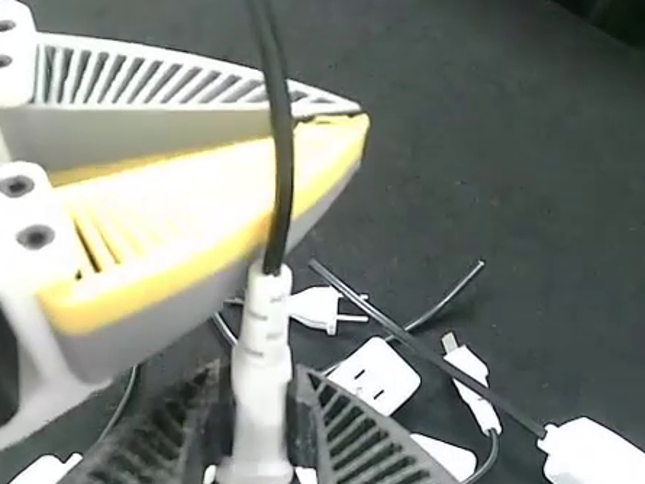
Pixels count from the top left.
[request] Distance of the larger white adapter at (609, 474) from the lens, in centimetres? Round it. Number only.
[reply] 27
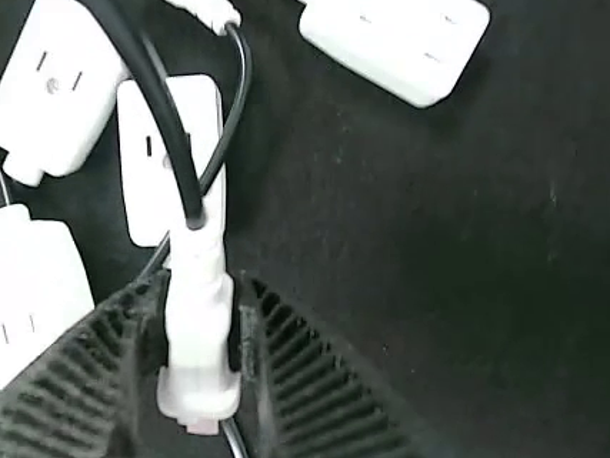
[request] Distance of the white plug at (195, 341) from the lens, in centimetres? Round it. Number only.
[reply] 12
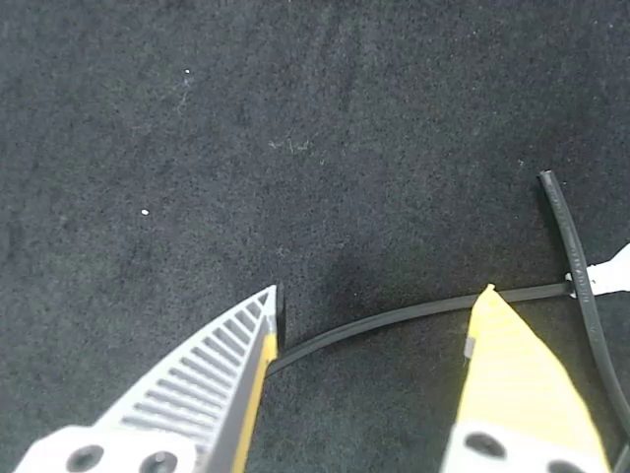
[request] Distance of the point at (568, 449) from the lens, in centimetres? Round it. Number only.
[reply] 7
